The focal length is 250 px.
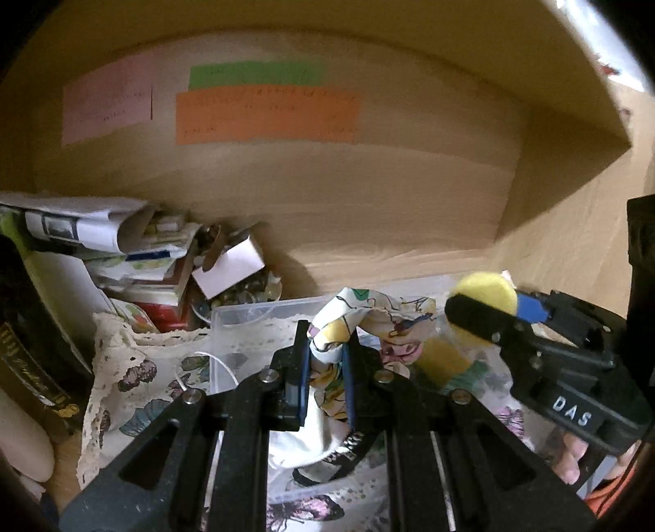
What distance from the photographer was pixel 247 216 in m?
0.289

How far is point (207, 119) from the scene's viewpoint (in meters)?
0.213

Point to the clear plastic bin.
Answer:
(247, 324)

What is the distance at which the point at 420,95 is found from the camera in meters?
0.246

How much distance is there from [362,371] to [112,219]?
0.186 m

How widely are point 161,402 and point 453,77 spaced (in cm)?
50.0

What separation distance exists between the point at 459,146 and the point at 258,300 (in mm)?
339

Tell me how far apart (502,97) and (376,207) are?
0.938ft

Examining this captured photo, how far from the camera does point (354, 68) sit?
215mm

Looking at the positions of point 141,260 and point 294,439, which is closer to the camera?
point 294,439

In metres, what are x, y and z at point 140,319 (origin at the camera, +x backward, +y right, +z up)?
(-0.185, -0.176, -0.051)

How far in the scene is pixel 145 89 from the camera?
166mm

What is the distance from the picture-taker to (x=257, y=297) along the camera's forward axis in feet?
0.869

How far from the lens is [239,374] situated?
0.226 meters

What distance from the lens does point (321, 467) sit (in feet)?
0.496

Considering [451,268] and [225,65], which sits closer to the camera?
[225,65]

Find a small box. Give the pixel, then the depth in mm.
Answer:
[229,268], 239 mm

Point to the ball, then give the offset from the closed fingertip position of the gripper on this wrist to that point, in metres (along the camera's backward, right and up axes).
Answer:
[485, 293], offset (0.005, 0.093, 0.018)

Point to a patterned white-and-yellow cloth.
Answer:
[369, 323]

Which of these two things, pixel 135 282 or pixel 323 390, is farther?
pixel 135 282

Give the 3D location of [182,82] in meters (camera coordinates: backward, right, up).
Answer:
(-0.178, -0.152, 0.192)
